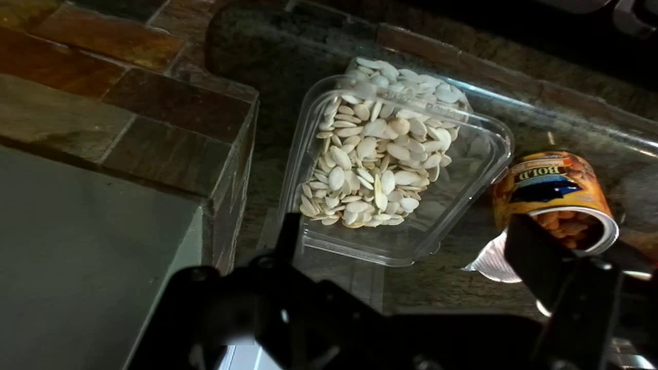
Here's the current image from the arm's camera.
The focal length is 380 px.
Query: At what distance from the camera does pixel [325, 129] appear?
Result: ~27.4 cm
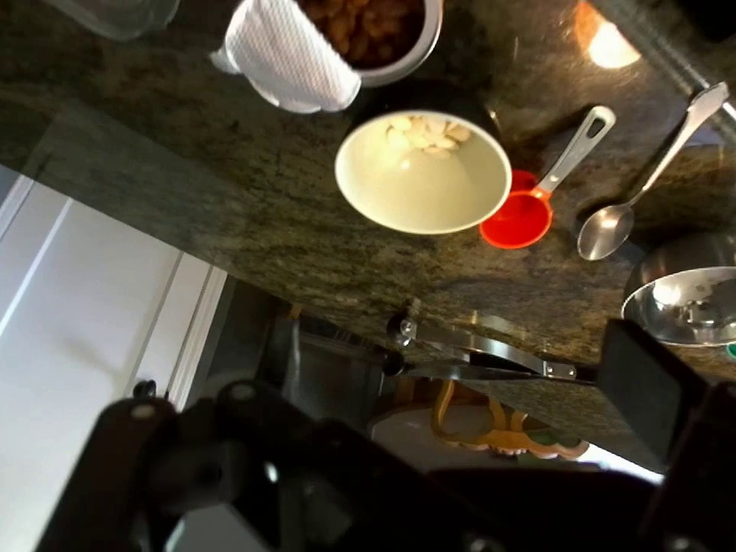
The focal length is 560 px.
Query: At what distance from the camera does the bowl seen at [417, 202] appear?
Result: ~41.7 cm
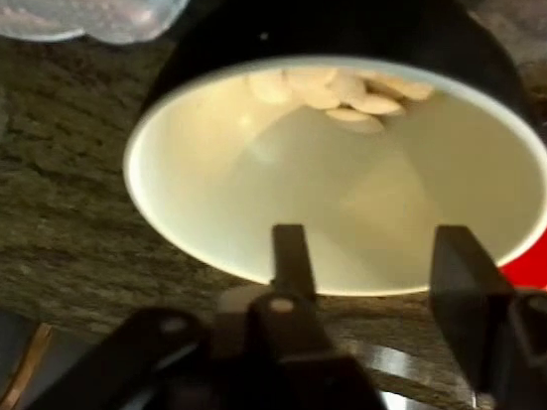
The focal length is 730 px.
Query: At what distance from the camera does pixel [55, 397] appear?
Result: ~10.0 cm
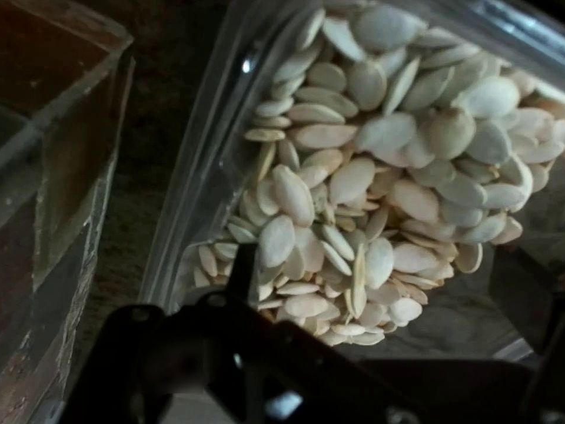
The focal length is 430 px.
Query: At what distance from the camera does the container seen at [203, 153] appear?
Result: ~12.9 cm
